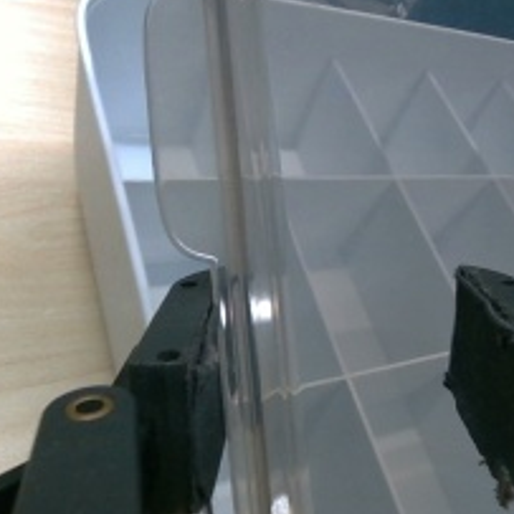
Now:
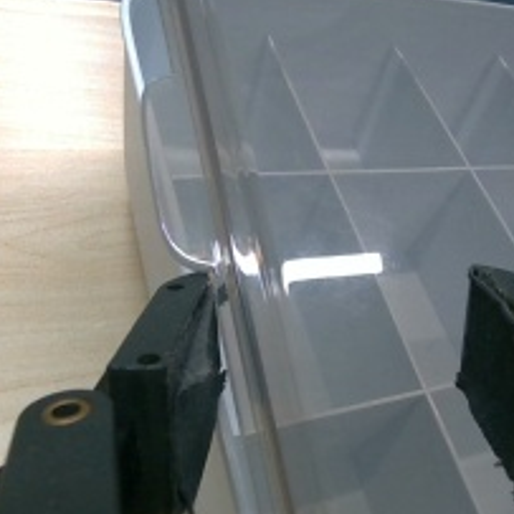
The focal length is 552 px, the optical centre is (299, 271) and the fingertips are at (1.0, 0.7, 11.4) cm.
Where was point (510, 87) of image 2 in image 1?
[436, 102]
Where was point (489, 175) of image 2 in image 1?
[413, 184]
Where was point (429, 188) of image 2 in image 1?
[359, 194]
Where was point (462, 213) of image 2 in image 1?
[387, 218]
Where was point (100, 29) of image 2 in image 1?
[48, 18]
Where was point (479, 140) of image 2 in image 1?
[406, 151]
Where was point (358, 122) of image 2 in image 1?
[298, 128]
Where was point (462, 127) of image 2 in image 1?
[391, 139]
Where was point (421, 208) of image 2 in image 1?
[351, 212]
